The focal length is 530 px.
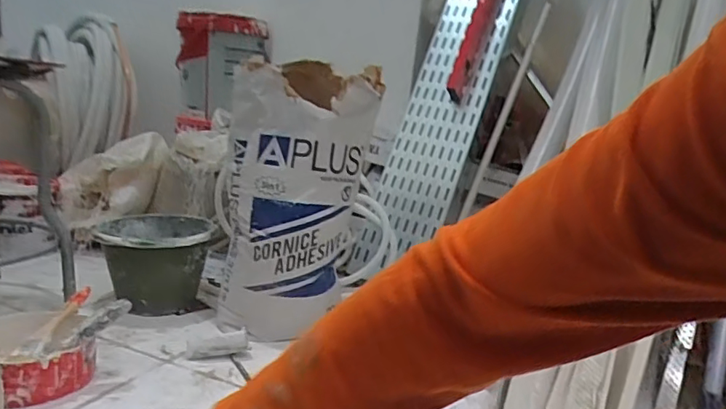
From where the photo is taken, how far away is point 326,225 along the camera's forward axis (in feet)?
3.162

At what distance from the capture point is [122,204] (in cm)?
135.8

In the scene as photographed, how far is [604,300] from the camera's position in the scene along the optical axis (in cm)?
29.4

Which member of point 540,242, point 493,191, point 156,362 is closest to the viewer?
point 540,242

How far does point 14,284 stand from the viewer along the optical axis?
1148 millimetres

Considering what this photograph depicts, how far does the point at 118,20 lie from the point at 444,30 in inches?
44.52

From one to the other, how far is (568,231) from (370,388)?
0.594 ft

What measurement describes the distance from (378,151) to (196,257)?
56.4cm

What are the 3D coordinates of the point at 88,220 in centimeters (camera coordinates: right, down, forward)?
(-70.3, 4.2, 136.3)

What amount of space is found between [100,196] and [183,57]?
49.9cm

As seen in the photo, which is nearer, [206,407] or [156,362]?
[206,407]

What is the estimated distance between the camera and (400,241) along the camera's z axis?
125.9 centimetres

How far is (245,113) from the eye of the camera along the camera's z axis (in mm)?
976

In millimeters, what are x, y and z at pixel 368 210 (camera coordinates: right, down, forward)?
(13, 15, 1299)

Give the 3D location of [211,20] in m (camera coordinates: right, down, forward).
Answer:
(-0.451, -0.548, 1.582)

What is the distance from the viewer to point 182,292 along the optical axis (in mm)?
1105

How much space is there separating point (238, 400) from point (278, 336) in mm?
622

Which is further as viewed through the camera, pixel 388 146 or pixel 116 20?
pixel 116 20

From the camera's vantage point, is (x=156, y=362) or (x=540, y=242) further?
(x=156, y=362)

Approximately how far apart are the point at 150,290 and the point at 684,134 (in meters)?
1.044

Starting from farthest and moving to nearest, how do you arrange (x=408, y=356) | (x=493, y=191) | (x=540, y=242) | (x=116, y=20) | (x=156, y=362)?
(x=116, y=20) > (x=493, y=191) > (x=156, y=362) > (x=408, y=356) > (x=540, y=242)

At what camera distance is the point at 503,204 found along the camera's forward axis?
0.336 m

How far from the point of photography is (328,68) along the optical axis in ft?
3.479
